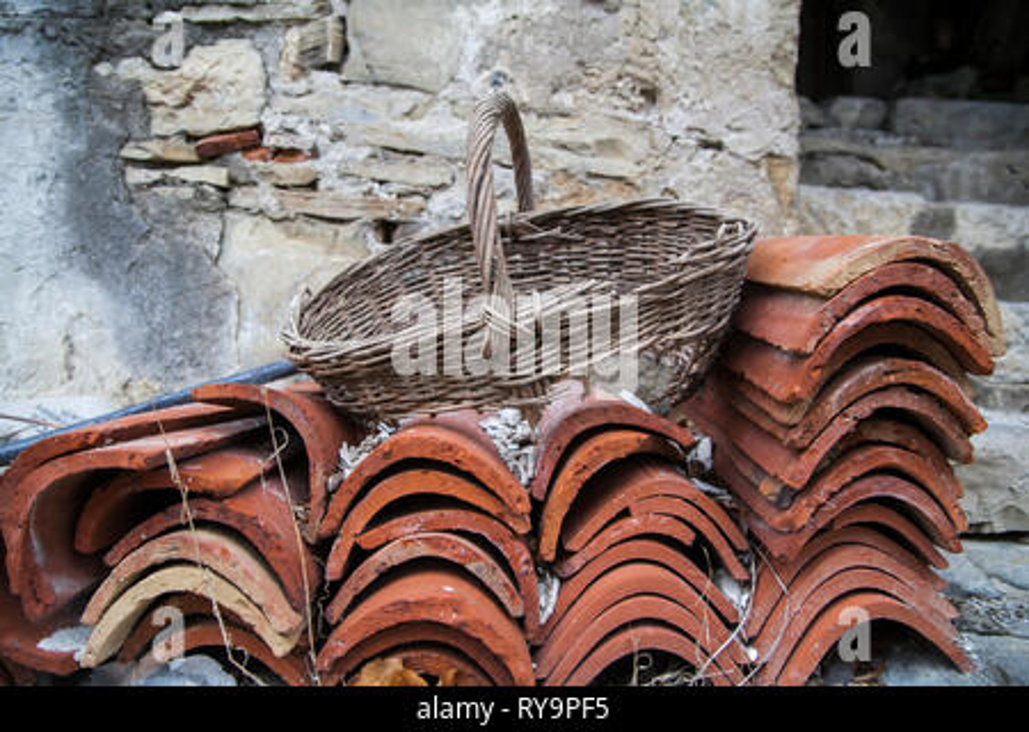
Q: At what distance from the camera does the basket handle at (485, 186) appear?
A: 73.1 centimeters
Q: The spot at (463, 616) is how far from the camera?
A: 63.9 centimeters
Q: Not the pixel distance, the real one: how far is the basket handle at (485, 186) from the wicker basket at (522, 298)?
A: 12.5 centimeters
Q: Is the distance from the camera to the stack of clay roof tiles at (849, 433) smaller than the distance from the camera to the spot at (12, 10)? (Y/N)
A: Y
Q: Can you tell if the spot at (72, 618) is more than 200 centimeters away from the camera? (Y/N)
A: N
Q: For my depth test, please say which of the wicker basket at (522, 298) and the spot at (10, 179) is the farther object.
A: The spot at (10, 179)
